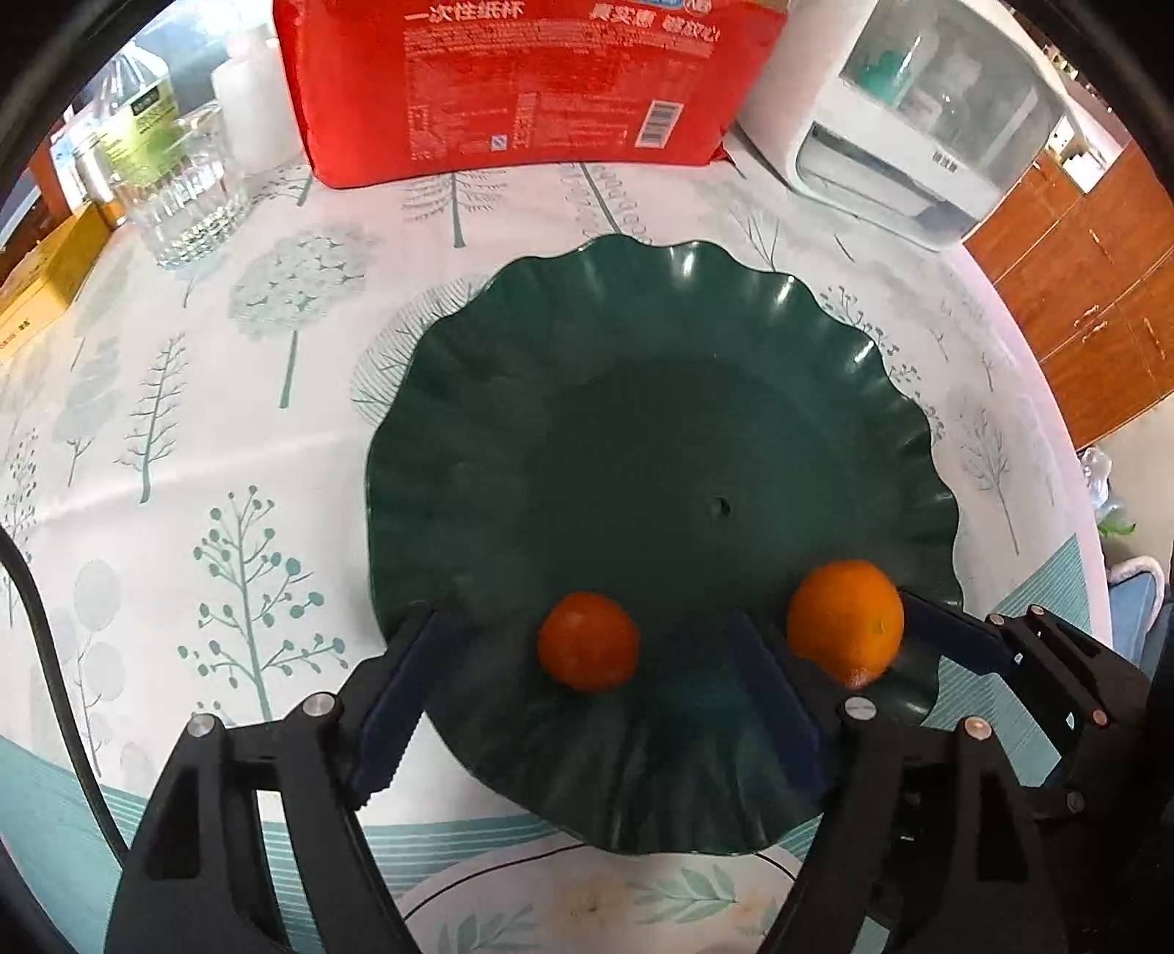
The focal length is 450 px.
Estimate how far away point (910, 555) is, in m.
0.162
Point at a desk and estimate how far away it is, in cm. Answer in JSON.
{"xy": [221, 412], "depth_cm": 14.7}
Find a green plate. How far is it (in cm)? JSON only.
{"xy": [558, 353], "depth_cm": 16.4}
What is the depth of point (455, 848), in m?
0.114
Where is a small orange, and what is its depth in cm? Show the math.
Position in the image: (588, 641)
Opposite edges: (537, 637), (638, 647)
Size in the image = sqrt((638 - 537)^2 + (647 - 637)^2) = 101 px
Real size ≈ 2.9 cm
Depth = focal length * real size / size in the image = 450 * 2.9 / 101 = 12.9 cm
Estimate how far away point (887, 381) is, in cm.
18.0
